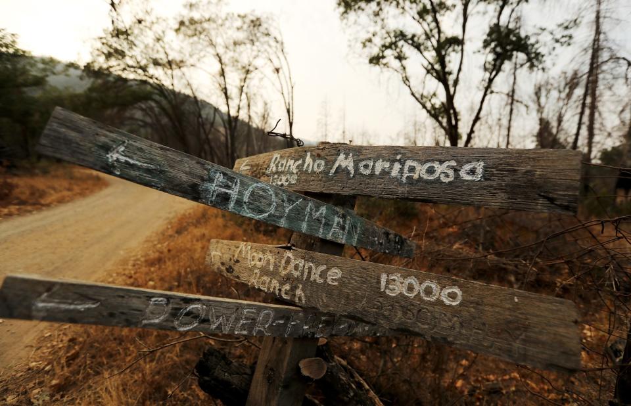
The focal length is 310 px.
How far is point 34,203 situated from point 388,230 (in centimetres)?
1065

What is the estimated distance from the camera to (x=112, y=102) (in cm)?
2061

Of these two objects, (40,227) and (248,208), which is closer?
(248,208)

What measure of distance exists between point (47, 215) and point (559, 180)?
10.7 meters

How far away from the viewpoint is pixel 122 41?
15164mm

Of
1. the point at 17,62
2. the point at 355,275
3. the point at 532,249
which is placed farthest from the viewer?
the point at 17,62

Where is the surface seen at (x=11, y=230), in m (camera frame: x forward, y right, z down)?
(6.57, -6.35, 0.57)

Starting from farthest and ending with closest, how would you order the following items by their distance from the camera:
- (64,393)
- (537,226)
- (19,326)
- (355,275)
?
(537,226) → (19,326) → (64,393) → (355,275)

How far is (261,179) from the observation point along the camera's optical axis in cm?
226

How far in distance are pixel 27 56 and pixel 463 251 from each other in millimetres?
17521

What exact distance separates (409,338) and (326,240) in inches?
98.7

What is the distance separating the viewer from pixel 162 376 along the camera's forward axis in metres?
3.12

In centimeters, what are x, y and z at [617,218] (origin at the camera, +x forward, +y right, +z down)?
(186, 178, 9)

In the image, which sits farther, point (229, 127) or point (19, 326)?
point (229, 127)

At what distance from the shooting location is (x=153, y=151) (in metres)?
1.24

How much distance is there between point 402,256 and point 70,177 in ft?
54.6

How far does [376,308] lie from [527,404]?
3.20m

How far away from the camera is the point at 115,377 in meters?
3.06

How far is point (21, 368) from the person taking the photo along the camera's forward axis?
335 centimetres

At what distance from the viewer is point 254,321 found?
63.3 inches

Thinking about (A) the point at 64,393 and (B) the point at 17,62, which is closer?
(A) the point at 64,393

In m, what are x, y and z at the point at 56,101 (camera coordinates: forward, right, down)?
(17.75, -14.62, -5.73)

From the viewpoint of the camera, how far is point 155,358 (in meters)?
3.32
